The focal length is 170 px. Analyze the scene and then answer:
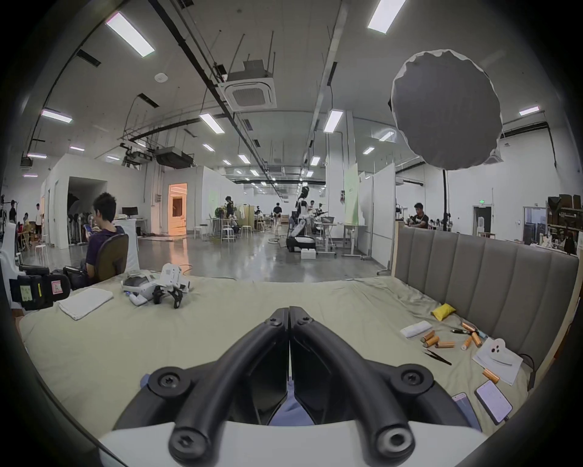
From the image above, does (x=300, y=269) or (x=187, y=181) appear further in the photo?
(x=187, y=181)

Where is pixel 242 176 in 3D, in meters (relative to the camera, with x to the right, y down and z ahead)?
(-2.223, -2.604, 7.296)

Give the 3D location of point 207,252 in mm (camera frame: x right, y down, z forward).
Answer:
(-2030, 450, 3828)

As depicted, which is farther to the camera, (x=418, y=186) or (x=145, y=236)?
(x=418, y=186)

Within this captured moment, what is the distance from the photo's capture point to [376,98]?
11.652 feet

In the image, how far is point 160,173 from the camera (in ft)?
18.673

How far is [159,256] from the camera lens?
3206 mm

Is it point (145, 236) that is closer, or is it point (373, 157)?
point (145, 236)

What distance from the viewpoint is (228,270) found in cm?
271.9

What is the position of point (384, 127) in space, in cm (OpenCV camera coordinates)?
(356.4, -408.9, 516.9)

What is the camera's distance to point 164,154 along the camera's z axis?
4.781 meters

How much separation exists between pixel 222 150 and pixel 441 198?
925.1 centimetres

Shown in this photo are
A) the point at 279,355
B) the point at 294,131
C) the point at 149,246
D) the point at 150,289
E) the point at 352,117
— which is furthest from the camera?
the point at 294,131

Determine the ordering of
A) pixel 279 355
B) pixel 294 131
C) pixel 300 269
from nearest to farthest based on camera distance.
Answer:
pixel 279 355
pixel 300 269
pixel 294 131

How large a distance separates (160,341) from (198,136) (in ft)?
24.789

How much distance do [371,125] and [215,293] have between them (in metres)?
7.121

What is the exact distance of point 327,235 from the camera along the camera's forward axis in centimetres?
412.2

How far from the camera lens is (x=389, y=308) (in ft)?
2.174

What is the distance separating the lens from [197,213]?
6222 millimetres

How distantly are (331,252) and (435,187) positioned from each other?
5672 mm

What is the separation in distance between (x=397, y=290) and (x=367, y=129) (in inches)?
266.63

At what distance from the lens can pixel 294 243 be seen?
4.003 meters

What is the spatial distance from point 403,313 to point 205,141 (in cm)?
799.2
